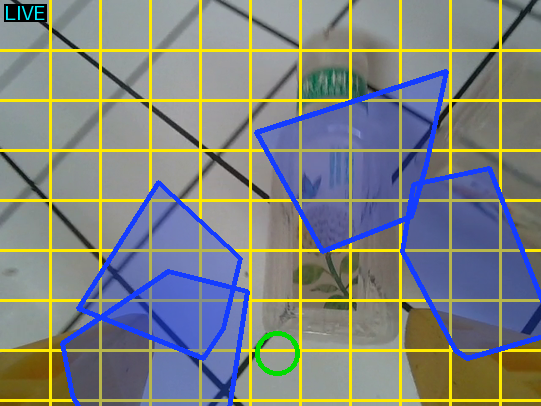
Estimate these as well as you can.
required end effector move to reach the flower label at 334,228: Right 25 mm / up 2 mm / forward 53 mm
